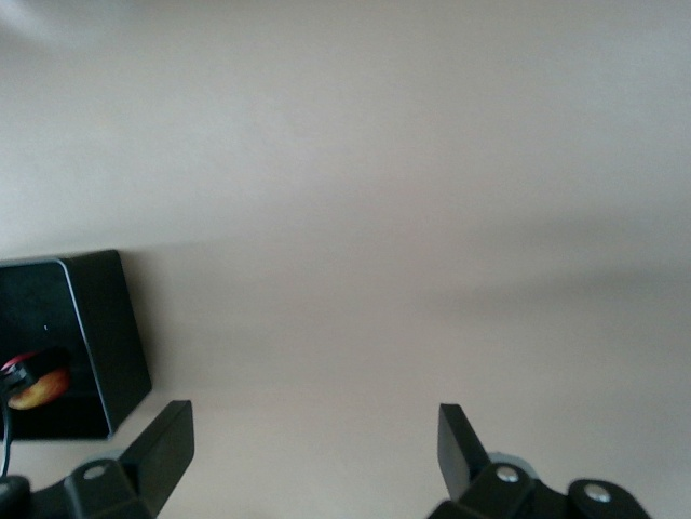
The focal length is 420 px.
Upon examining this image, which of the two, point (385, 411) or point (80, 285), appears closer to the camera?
point (80, 285)

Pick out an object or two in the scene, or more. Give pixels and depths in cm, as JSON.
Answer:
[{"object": "box", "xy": [93, 325], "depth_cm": 51.0}]

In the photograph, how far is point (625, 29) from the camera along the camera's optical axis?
0.429 metres

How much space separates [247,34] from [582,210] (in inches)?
17.32

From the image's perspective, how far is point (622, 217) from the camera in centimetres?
46.9

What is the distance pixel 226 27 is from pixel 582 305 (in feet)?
1.767

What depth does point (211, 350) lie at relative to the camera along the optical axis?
0.591 m

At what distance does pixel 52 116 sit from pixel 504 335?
25.87 inches

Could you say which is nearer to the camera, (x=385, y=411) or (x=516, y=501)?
(x=516, y=501)

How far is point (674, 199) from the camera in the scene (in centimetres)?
45.6

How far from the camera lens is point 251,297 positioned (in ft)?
1.849

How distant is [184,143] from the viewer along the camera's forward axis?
0.532 meters

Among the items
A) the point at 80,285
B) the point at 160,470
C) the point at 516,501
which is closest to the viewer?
the point at 516,501

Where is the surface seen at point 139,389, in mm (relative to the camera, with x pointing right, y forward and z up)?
(-294, 585, -181)

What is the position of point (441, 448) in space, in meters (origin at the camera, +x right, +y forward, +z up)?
(0.032, 0.144, -0.065)

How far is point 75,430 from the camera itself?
21.56 inches

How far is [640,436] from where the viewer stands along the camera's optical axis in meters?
0.519

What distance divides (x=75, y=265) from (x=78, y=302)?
4.4cm
